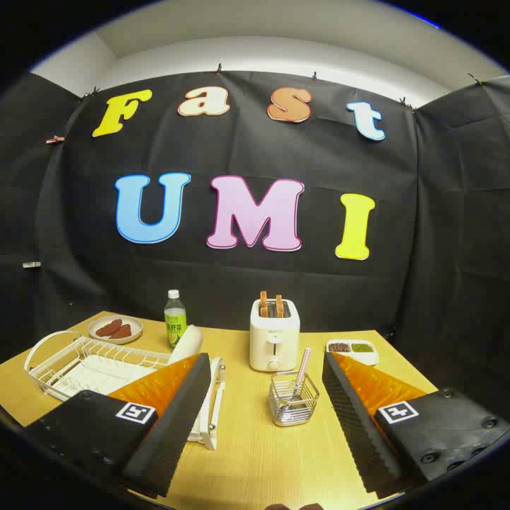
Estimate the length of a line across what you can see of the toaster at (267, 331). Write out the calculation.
True span ≈ 11.7 cm
Endpoints: (249, 331), (300, 333)
Span in the image = √((300 − 249)² + (333 − 331)²) = 51 px
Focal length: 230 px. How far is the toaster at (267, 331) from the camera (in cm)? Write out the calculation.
Depth = focal length × true span / span in the image = 230 × 11.7 / 51 = 52.8 cm
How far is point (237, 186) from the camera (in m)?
0.812
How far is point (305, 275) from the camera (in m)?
0.898
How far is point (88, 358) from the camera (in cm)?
42.4
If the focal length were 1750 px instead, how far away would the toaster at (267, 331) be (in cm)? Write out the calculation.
Depth = focal length × true span / span in the image = 1750 × 11.7 / 51 = 401.5 cm
